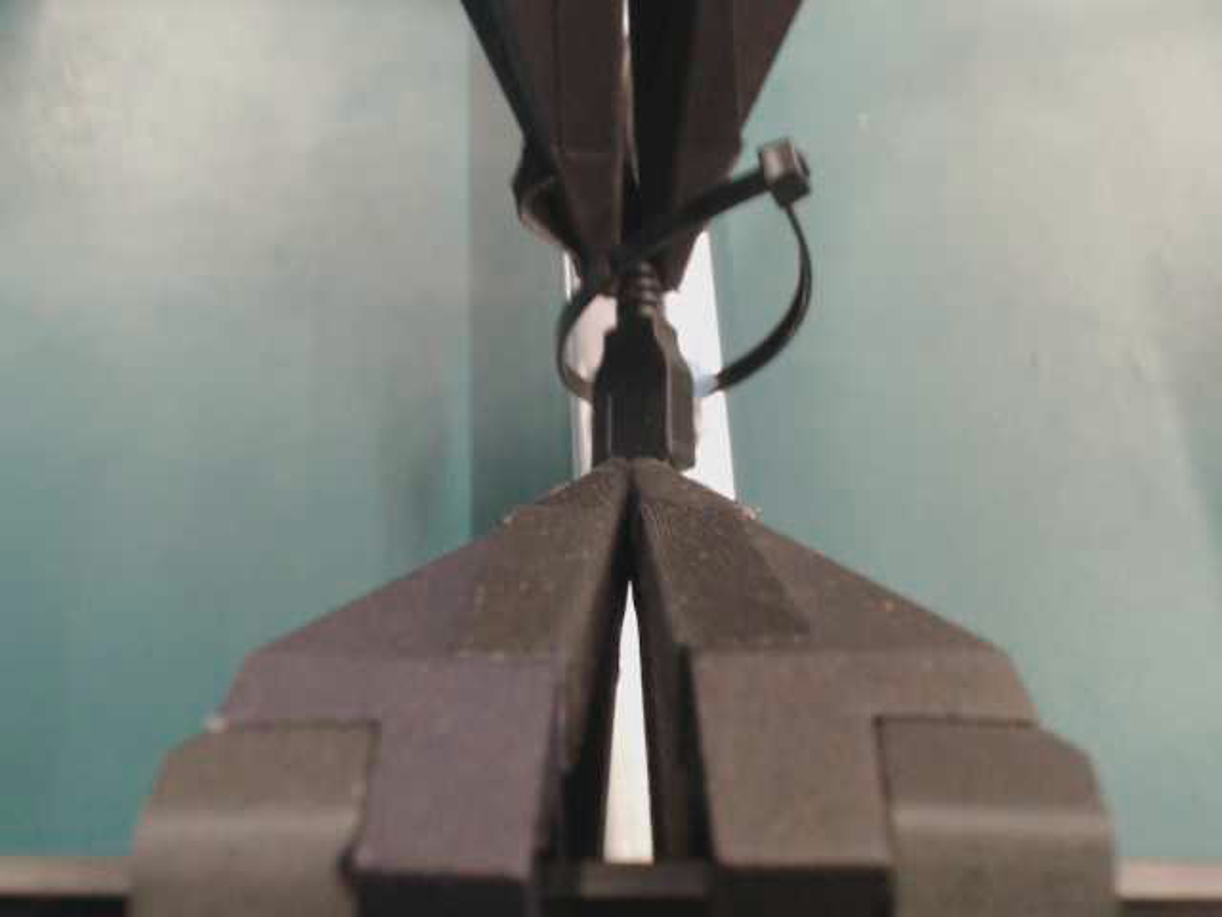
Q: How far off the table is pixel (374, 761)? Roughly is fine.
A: 18 centimeters
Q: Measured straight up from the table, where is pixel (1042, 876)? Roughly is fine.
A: 18 centimeters
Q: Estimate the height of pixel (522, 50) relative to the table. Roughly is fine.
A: 10 centimeters
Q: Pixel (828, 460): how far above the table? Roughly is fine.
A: 0 centimeters
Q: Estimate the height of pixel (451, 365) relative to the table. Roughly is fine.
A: 0 centimeters
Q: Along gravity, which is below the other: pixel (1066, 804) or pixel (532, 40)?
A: pixel (532, 40)
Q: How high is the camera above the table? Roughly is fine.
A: 24 centimeters
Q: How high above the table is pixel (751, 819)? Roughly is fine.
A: 18 centimeters
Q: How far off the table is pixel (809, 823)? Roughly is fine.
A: 18 centimeters
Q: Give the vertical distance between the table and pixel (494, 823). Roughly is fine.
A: 18 centimeters
